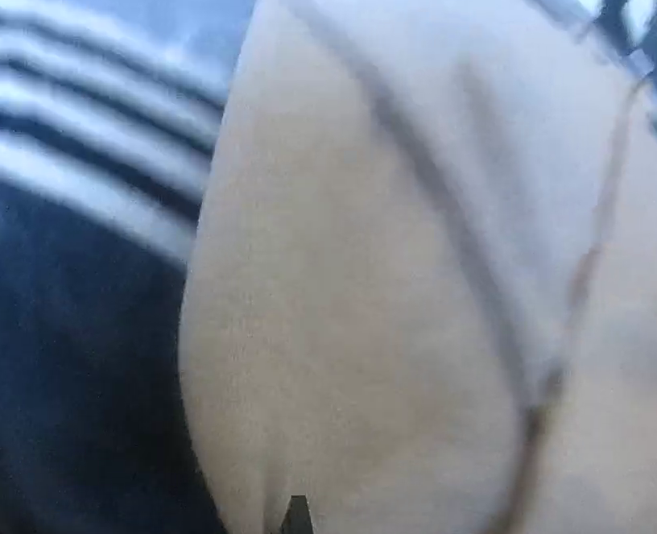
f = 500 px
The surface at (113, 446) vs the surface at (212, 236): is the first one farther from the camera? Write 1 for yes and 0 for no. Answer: 0
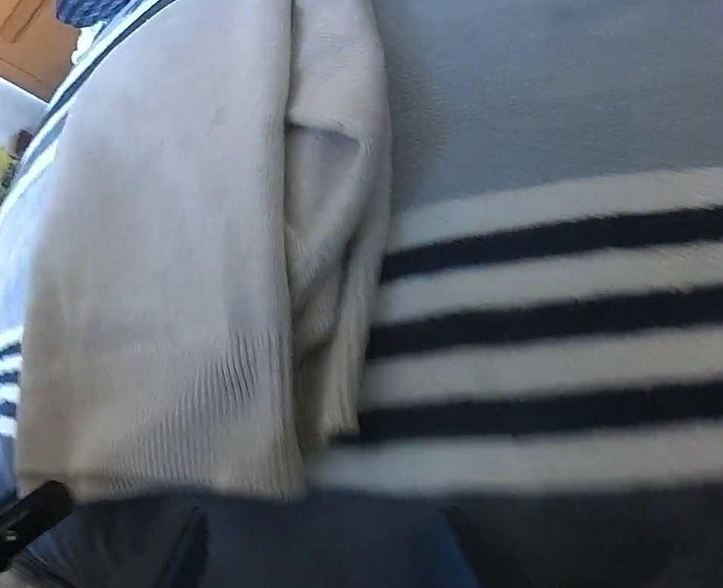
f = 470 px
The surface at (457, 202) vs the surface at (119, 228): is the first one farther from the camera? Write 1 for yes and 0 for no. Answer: 0
